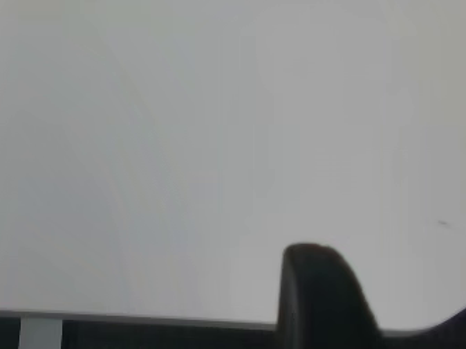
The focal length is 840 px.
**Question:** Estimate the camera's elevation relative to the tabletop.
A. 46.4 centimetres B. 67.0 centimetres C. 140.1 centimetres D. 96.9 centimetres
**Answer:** A.

